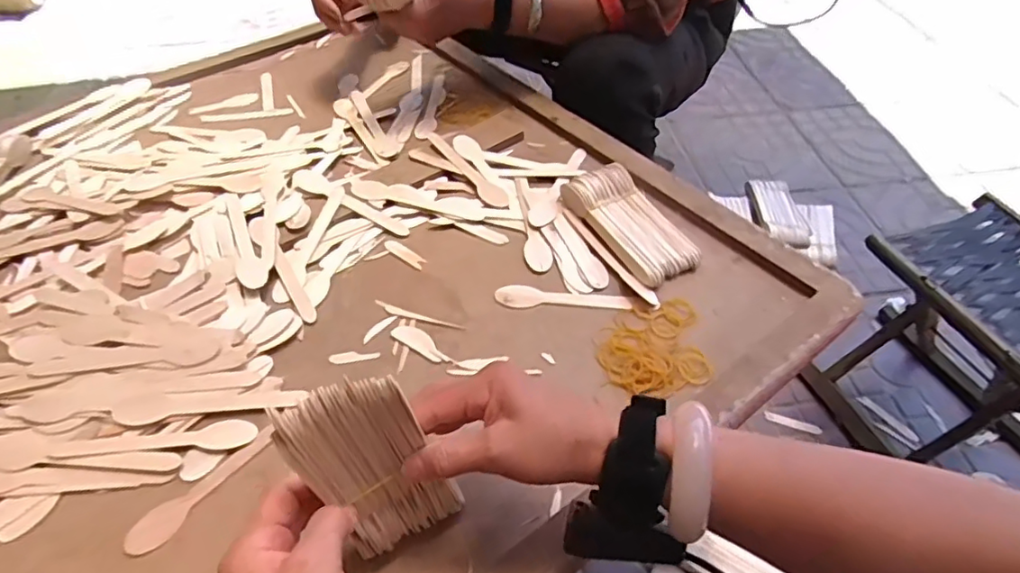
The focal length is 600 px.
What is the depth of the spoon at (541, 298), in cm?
56.8
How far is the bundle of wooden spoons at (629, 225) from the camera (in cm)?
61.6
